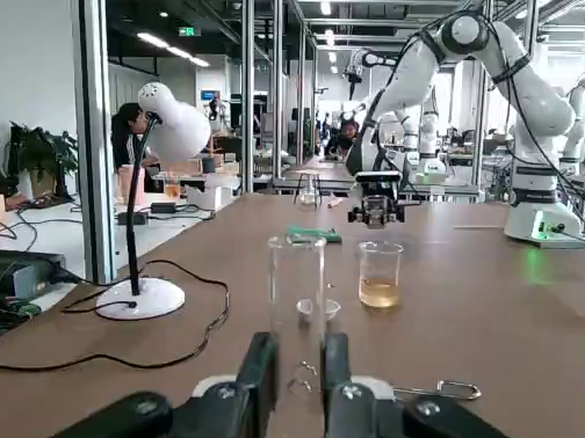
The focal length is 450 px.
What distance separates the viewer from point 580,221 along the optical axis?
1199 millimetres

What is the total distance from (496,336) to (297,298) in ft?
1.992

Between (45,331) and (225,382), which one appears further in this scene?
(45,331)

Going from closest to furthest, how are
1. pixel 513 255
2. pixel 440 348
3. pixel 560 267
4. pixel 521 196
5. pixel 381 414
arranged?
pixel 381 414 < pixel 440 348 < pixel 560 267 < pixel 513 255 < pixel 521 196

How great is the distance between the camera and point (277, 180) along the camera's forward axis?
2686mm

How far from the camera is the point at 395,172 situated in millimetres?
1114

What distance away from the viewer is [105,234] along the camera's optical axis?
0.847 meters

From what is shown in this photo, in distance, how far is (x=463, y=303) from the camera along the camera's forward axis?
77.4cm

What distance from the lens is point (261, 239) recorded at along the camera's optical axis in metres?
1.222

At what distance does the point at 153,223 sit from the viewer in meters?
1.456

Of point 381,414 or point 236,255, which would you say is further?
point 236,255

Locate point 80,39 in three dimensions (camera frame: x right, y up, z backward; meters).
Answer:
(-0.355, 0.302, -0.773)

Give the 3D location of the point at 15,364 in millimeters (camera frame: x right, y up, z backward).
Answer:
(-338, -179, -578)

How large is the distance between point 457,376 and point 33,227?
1253mm

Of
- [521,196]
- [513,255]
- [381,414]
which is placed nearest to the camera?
[381,414]

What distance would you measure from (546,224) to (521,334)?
0.653 metres

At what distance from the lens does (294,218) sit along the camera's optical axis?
149.5 cm

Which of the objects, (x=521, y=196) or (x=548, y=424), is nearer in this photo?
(x=548, y=424)

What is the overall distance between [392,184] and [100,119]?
0.671 m

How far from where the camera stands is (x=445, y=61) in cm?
113.1

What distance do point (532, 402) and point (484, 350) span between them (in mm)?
120

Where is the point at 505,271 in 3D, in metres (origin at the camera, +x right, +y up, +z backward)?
(0.466, -0.116, -0.955)

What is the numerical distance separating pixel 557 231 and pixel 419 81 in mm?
568
